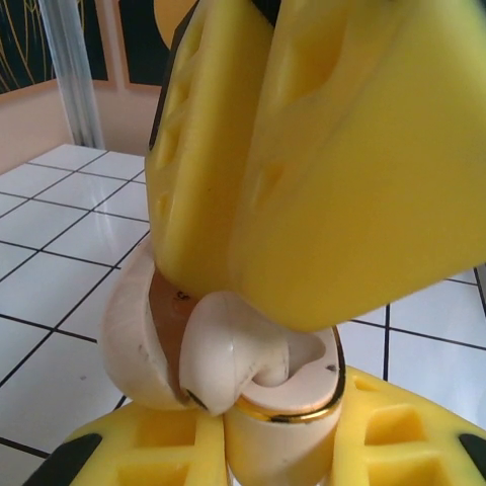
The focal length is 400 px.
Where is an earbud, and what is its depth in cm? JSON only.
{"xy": [232, 346], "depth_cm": 5.5}
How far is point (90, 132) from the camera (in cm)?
76.8
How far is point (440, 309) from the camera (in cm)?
41.5
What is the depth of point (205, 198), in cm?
7.0
